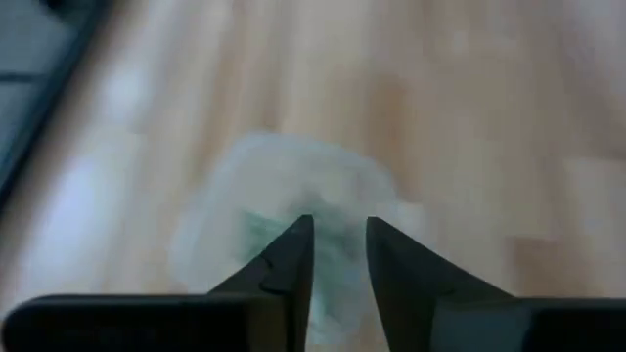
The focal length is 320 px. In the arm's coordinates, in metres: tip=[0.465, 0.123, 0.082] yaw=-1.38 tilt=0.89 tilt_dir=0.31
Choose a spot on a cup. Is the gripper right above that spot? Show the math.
Cup: pixel (285, 197)
Spot straight below the gripper: (354, 282)
Offset right in the image ≈ -0.040 m
Offset up in the image ≈ 0.053 m
Image right, in the arm's axes = (cos(yaw), sin(yaw)) = (cos(-1.38), sin(-1.38)) = (0.190, -0.982)
Image up, in the arm's axes = (-sin(yaw), cos(yaw)) = (0.982, 0.190)
Move = offset right × image right + offset up × image up = -0.040 × (0.190, -0.982) + 0.053 × (0.982, 0.190) = (0.044, 0.049) m
New position = tip + move = (0.465, 0.123) + (0.044, 0.049) = (0.509, 0.172) m
Length of the move = √(0.044² + 0.049²) = 0.066 m
Lined up (within 0.02 m)? 0.066 ≥ 0.02, so no
